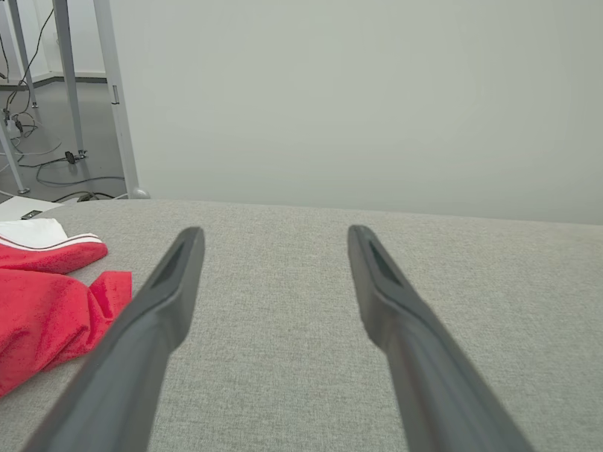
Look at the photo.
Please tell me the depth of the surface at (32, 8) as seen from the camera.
230.4 centimeters
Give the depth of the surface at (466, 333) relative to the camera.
30.0 centimeters
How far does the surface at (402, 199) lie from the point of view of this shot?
71.7 centimeters
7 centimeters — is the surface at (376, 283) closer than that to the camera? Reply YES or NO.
NO
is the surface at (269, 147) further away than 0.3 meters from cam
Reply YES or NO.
YES
